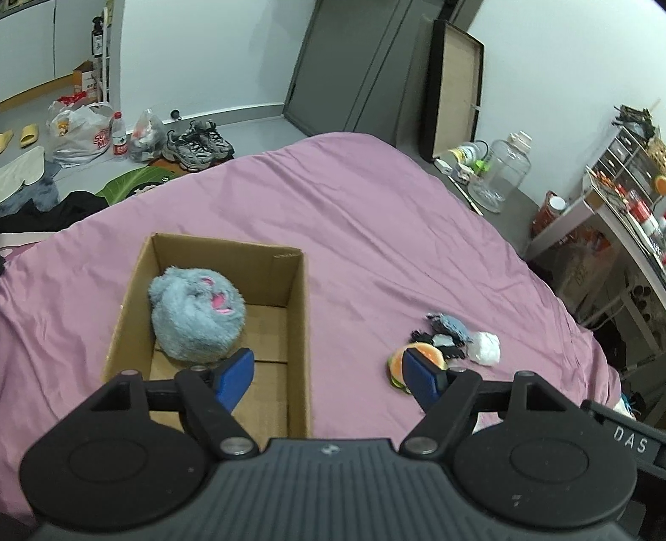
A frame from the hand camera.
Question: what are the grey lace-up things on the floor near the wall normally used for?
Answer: they're shoes, worn on the feet for walking or running.

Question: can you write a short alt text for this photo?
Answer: a black gripper with blue fingertips over a bed, with a fluffy plush in a cardboard box and a few small items on the sheet.

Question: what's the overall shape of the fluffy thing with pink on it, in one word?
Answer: round

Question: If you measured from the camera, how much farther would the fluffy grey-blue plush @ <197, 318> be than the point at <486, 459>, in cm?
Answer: The additional distance from the camera to the fluffy grey-blue plush @ <197, 318>, beyond the point at <486, 459>, is 18.9 centimeters.

